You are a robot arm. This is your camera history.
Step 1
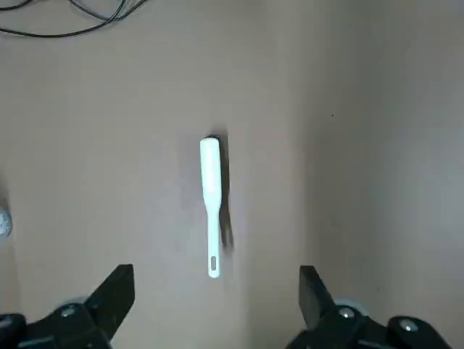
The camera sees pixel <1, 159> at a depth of 651 mm.
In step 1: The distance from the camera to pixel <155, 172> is 629 mm.
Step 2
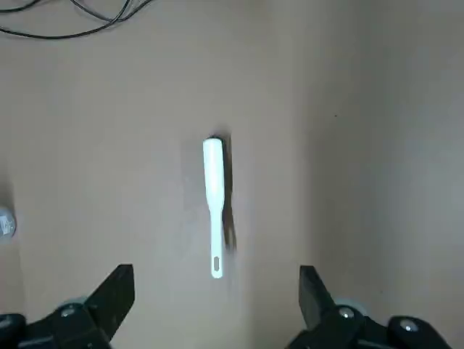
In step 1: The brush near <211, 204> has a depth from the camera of 568 mm.
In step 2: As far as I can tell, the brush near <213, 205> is 568 mm from the camera.
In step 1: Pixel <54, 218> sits 656 mm from the camera.
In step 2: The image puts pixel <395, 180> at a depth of 590 mm.
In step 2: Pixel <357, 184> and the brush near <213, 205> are 306 mm apart.
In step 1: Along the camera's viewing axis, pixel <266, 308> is 640 mm out.
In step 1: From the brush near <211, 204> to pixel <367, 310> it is 427 mm.
